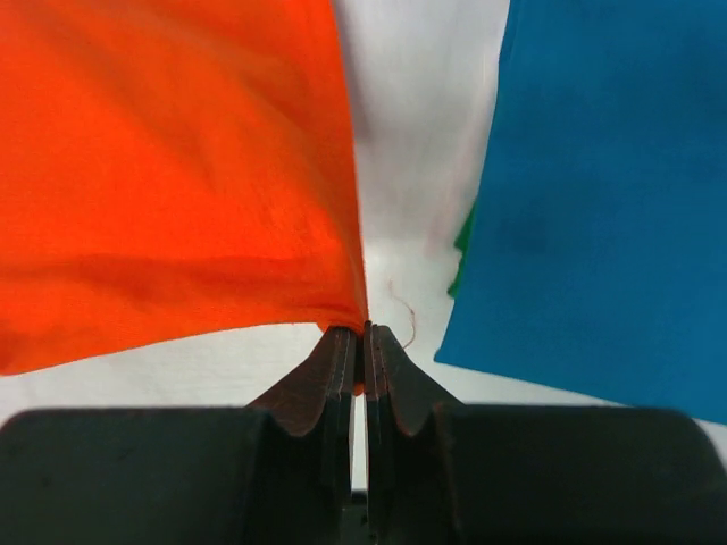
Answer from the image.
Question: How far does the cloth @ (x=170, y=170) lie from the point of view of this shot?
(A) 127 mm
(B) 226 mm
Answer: B

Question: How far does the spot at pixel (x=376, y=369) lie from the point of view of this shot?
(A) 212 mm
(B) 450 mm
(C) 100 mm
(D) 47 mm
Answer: C

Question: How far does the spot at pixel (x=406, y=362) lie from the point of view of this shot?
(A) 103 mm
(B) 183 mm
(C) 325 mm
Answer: A

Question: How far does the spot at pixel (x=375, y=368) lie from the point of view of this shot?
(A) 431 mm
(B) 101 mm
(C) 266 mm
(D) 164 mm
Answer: B

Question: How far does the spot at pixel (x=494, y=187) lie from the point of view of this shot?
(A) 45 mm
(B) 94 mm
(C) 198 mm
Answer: C

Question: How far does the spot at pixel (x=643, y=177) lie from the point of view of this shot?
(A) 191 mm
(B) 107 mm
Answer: A

